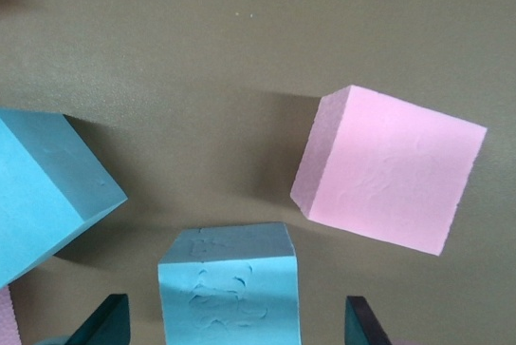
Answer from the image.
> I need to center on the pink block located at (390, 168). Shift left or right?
right
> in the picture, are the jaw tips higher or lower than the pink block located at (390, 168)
lower
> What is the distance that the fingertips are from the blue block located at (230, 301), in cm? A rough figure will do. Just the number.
1
